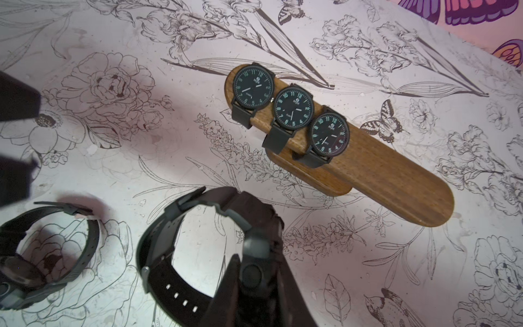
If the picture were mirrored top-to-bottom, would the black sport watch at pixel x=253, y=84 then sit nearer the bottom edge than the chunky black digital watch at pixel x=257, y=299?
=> yes
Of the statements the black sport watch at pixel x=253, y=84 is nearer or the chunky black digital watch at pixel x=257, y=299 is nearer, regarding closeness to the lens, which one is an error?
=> the black sport watch is nearer
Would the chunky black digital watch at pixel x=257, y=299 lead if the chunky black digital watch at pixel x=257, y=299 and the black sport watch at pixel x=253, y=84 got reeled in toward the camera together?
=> yes
